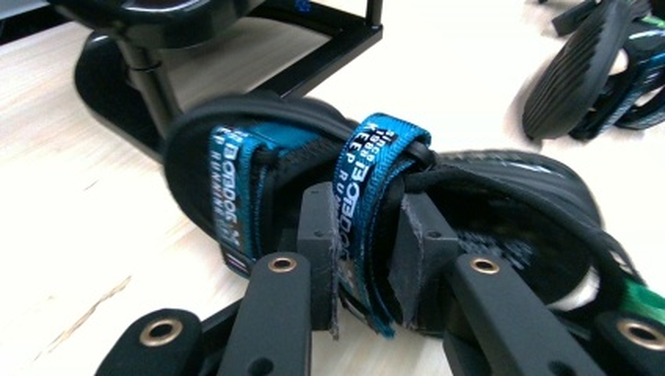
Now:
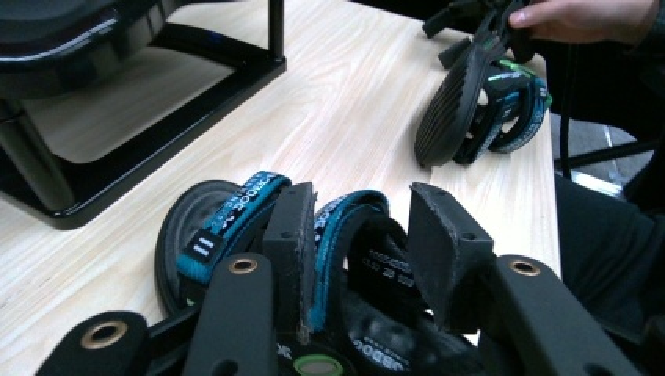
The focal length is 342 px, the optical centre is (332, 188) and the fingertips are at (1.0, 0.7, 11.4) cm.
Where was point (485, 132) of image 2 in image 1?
[617, 101]
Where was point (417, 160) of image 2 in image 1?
[526, 132]
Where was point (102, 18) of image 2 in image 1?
out of view
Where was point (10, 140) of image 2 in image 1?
[148, 88]
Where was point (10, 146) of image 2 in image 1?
[147, 94]
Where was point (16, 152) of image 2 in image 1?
[151, 100]
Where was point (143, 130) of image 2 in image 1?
[248, 92]
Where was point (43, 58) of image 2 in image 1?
[179, 10]
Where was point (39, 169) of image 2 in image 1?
[166, 118]
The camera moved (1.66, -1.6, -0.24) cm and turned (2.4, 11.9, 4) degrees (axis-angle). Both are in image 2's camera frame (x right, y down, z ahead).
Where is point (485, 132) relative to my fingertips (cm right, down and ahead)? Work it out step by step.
Same point in image 1: (617, 101)
Lens distortion: small, but the parallax is too slight for a reliable depth
Depth by eye ≈ 27.6 cm
Right of the camera = (x - centre x) · depth / focal length = (485 - 332) · 27.6 / 342 = 12.3 cm
Down from the camera = (y - centre y) · depth / focal length = (132 - 188) · 27.6 / 342 = -4.5 cm
Offset = (right, down, depth) - fingertips = (12.3, -4.5, 27.6) - (1.0, 0.7, 11.4) = (11.3, -5.2, 16.2) cm
Is that point where the fingertips would close? no
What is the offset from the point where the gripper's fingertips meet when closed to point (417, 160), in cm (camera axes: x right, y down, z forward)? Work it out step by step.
Same point in image 1: (526, 132)
Lens distortion: small
With the camera's turn undone = (526, 132) rotated by (-2.4, -11.9, -4) degrees = (437, 141)
Disparity in x = 437 - 417 = 20 px
Pixels from centre = 437 - 332 = 105 px
Depth = (focal length · move right - pixels from centre · move ahead) / disparity = (342 · 1.66 - 105 · (-0.24)) / 20 = (567.72 - (-25.2)) / 20 = 592.92 / 20 = 29.6 cm
Right of the camera = (x - centre x) · depth / focal length = (417 - 332) · 29.6 / 342 = 7.4 cm
Down from the camera = (y - centre y) · depth / focal length = (160 - 188) · 29.6 / 342 = -2.4 cm
Offset = (right, down, depth) - fingertips = (7.4, -2.4, 29.6) - (1.0, 0.7, 11.4) = (6.4, -3.1, 18.2) cm
Is that point where the fingertips would close? no
